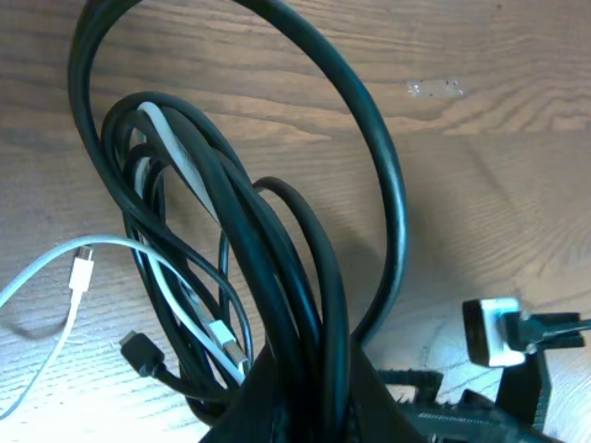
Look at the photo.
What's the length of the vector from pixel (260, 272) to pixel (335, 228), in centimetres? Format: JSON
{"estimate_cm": 24.3}

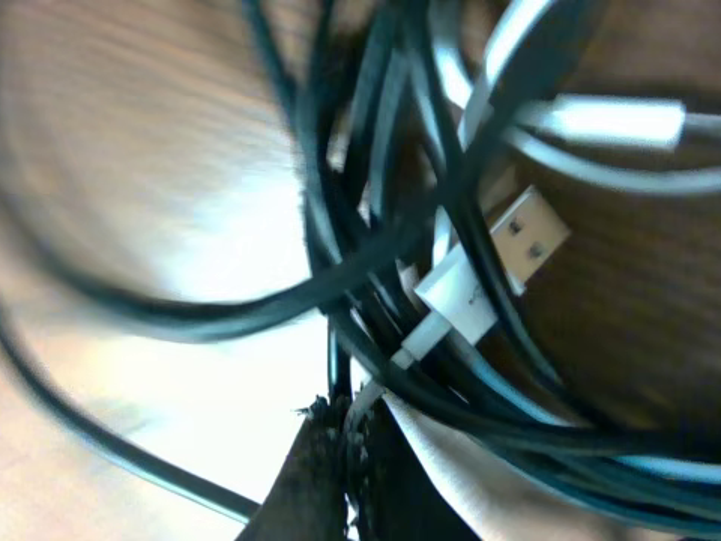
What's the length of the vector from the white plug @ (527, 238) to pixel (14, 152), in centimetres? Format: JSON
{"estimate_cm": 12.6}

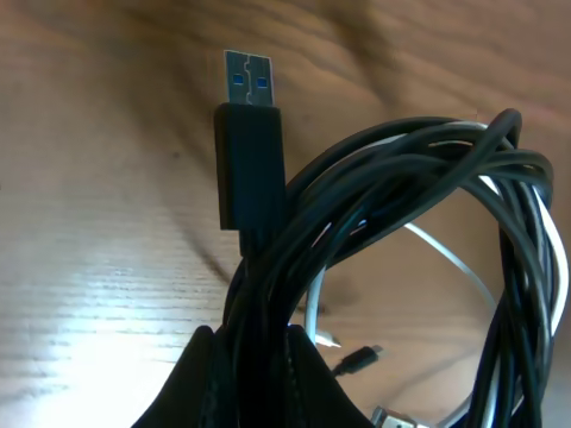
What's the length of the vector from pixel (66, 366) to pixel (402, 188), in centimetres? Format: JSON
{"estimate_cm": 20.6}

